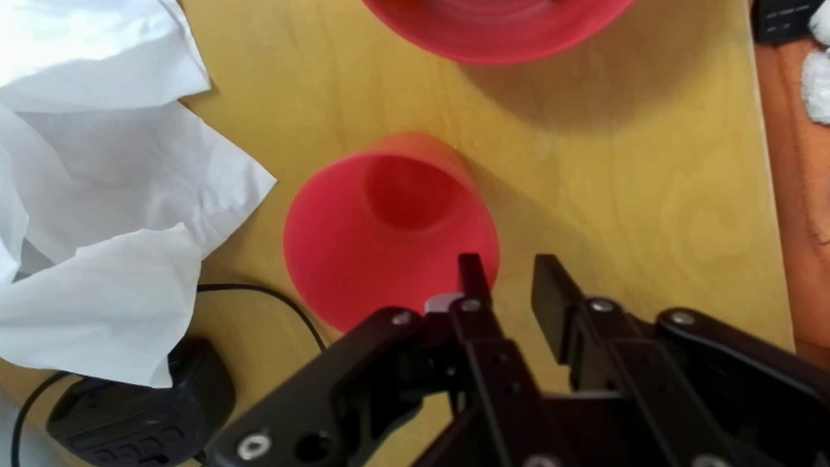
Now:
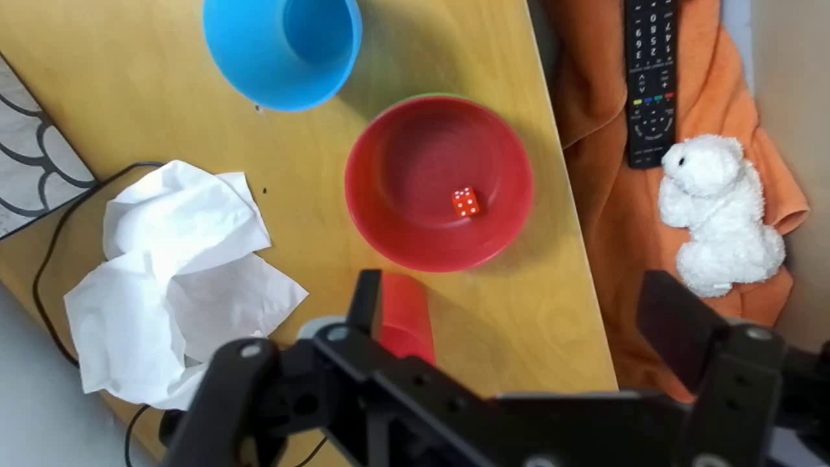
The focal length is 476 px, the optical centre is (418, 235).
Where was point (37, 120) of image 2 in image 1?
out of view
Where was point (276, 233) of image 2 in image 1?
[219, 67]
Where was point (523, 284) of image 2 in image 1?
[639, 147]
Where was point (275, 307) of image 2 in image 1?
[223, 203]
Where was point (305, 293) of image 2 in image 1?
[270, 180]
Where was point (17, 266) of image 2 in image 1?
out of view
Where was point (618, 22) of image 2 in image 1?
out of view
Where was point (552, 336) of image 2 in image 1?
[684, 249]
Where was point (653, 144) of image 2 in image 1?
out of view
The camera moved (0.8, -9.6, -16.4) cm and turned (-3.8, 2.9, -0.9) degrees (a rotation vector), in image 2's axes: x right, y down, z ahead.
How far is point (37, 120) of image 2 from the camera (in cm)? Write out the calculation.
Same point in image 1: out of view, so can't triangulate
Depth by eye ≈ 33.6 cm
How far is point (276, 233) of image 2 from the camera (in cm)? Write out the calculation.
Same point in image 1: (219, 67)
Lens distortion: small
Corrected for the turn = (219, 67) rotated by (3.8, -2.9, 0.9) degrees = (187, 23)
Shift in y = 23 - 233 = -210 px
Pixels from centre = 23 - 235 = -212 px
Depth = (focal length × move down - pixels from centre × move ahead) / shift = (476 × (-9.6) - (-212) × (-16.4)) / (-210) = (-4569.6 - 3476.8) / (-210) = -8046.4 / (-210) = 38.3 cm
